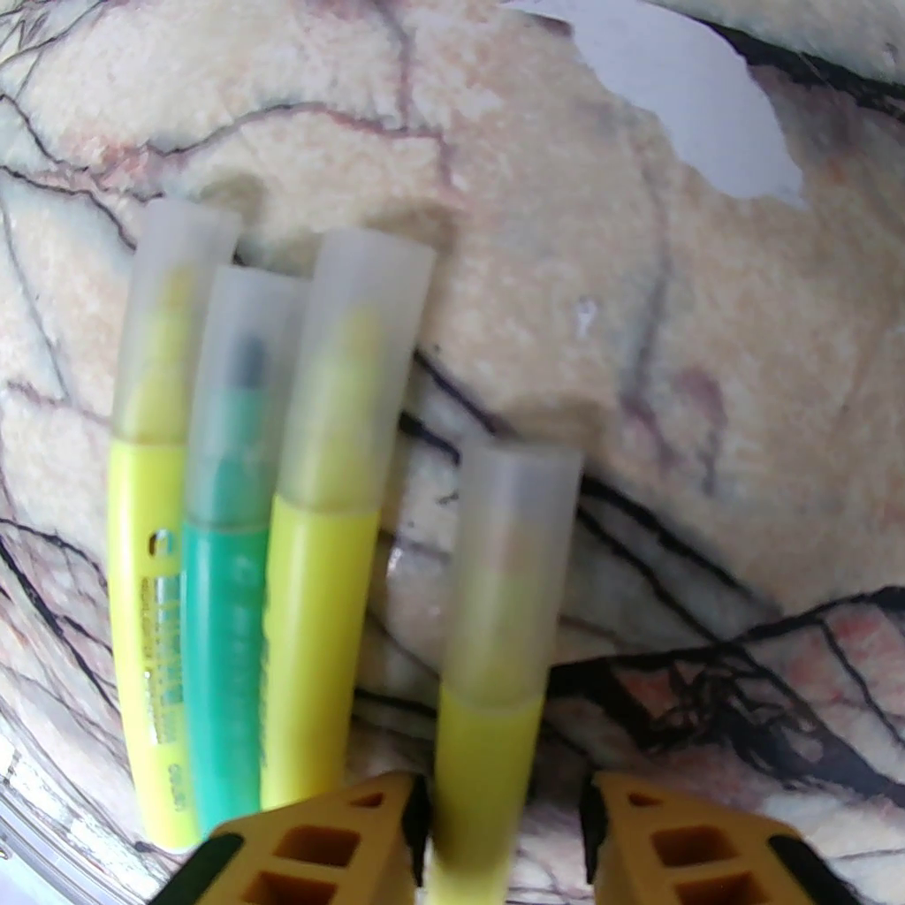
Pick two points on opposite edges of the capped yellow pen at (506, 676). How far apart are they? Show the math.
Actual size ~ 1.4 cm
Opposite edges: (441, 670), (547, 681)
Apparent size = sqrt((547 - 441)**2 + (681 - 670)**2) = 107 px
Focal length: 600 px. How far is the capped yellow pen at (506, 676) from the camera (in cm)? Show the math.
Distance = focal length * actual size / apparent size = 600 * 1.4 / 107 = 7.9 cm
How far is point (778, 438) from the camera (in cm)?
7.8
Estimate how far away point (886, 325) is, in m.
0.07
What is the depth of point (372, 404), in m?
0.07
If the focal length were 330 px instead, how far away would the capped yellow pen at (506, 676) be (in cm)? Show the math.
Distance = focal length * actual size / apparent size = 330 * 1.4 / 107 = 4.3 cm
